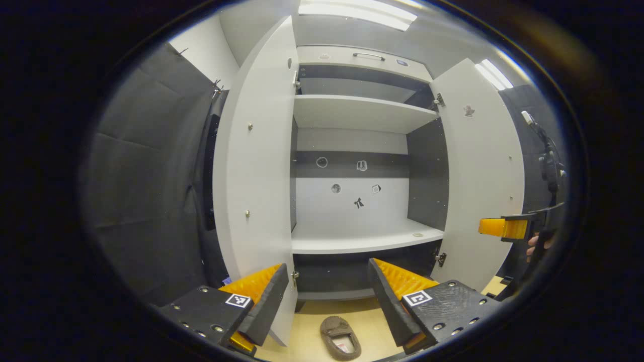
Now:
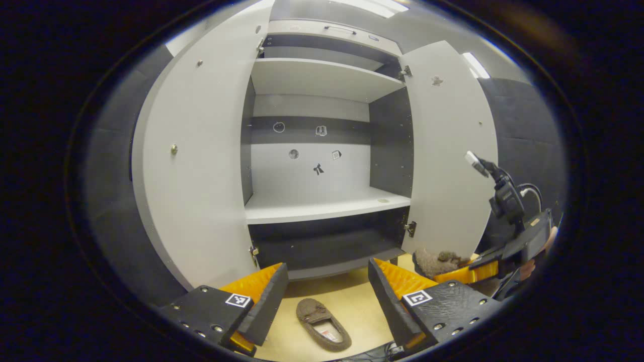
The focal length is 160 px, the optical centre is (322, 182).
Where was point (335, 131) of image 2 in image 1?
[375, 166]
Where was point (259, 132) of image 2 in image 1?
[303, 167]
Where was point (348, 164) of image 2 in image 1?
[387, 198]
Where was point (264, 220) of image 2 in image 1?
[307, 251]
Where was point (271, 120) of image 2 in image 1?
[314, 155]
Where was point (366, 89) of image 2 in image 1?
[402, 121]
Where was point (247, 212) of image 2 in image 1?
[293, 243]
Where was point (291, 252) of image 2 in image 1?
[326, 277]
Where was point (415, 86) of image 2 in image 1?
[448, 117]
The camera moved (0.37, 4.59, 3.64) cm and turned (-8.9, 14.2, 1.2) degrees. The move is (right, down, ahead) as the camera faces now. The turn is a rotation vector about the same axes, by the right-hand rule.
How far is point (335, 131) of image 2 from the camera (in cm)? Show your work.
Same point in image 1: (375, 166)
Lens distortion: too large to triangulate
Estimated depth ~ 58.2 cm
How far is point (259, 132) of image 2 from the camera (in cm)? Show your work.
Same point in image 1: (303, 167)
Lens distortion: too large to triangulate
Estimated depth ~ 49.6 cm
